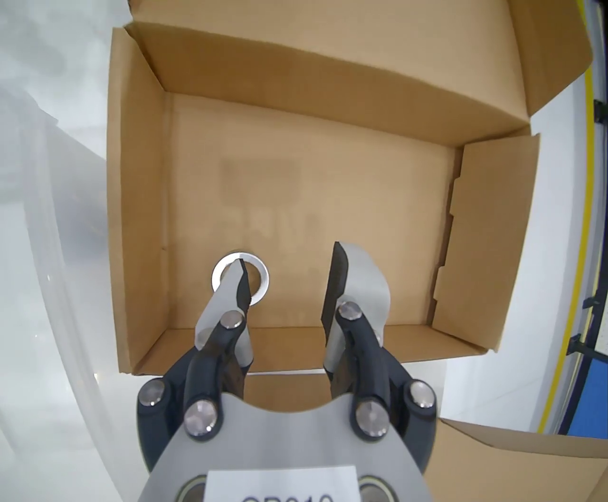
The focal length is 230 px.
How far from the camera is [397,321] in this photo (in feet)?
0.864

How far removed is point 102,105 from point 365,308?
25.0 centimetres

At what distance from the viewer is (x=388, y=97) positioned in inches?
6.82

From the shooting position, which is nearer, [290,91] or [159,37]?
[159,37]

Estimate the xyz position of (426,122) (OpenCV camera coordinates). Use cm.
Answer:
(11.8, -11.6, 20.3)

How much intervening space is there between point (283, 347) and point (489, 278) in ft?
0.686

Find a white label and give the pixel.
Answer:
(283, 485)

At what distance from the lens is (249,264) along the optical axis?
21.6cm

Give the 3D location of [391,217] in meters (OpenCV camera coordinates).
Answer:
(0.099, -0.032, 0.242)

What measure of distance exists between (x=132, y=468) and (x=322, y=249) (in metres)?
0.316

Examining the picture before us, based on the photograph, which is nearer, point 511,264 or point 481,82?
point 481,82

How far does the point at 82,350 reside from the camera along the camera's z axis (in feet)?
0.662

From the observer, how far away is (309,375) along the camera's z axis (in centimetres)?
25.1

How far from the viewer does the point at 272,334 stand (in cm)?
22.2

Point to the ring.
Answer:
[264, 280]

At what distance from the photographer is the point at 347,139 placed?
0.721ft

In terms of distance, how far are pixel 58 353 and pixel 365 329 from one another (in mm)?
284

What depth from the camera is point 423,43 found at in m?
0.160

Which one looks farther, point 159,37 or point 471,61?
point 471,61
